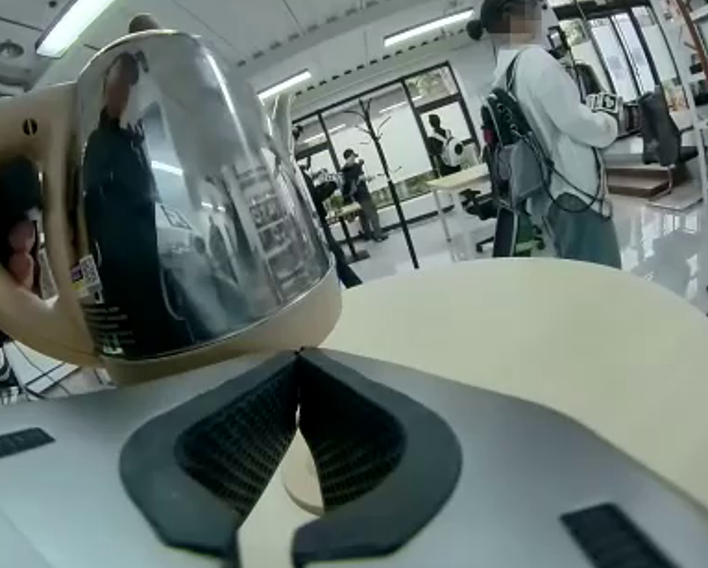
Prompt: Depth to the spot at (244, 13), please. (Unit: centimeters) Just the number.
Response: 165.7

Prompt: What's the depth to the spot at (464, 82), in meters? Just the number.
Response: 4.051

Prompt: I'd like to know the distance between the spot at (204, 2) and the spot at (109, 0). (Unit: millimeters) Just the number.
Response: 1055

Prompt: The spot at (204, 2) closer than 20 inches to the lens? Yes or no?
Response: no

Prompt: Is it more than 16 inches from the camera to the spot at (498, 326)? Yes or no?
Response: yes

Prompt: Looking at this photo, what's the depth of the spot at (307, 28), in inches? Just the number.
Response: 90.5

